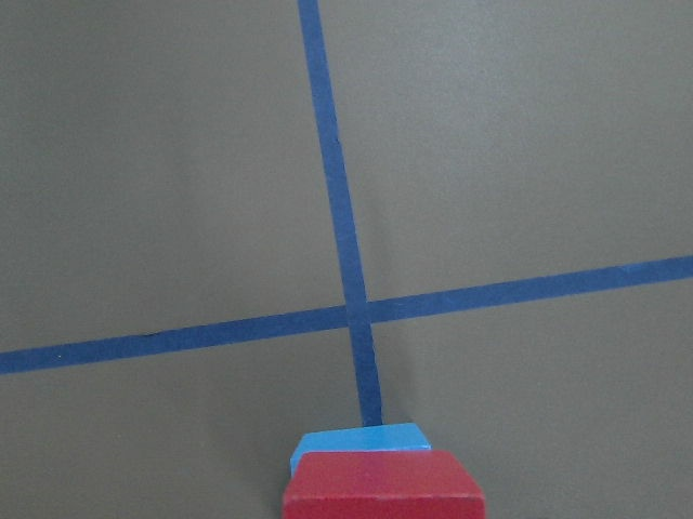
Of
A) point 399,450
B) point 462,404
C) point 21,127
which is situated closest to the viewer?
point 399,450

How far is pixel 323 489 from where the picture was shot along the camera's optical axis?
0.467 ft

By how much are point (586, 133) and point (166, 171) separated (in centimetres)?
20.0

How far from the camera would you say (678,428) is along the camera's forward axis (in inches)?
8.53

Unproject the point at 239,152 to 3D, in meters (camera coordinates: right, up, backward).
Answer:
(-0.051, 0.052, -0.241)

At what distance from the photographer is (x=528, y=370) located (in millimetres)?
222

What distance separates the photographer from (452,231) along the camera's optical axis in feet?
0.76

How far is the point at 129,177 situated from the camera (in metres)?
0.24

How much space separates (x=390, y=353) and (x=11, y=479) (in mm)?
177

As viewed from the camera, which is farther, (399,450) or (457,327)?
(457,327)

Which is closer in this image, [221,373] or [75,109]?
[221,373]

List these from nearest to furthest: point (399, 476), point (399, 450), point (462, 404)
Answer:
point (399, 476) < point (399, 450) < point (462, 404)

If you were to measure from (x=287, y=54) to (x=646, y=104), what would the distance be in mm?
174

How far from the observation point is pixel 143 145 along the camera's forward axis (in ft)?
0.80

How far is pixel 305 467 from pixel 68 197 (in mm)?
173

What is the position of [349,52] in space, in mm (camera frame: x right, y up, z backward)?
(1, 103, -247)

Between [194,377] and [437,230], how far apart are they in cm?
12.9

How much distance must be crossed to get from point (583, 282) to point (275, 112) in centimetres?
16.4

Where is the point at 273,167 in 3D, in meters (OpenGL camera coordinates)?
(-0.035, 0.045, -0.239)

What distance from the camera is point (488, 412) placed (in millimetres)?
220

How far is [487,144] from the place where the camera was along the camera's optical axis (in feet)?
0.78

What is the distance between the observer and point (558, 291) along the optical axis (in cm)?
22.7

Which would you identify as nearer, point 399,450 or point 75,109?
point 399,450
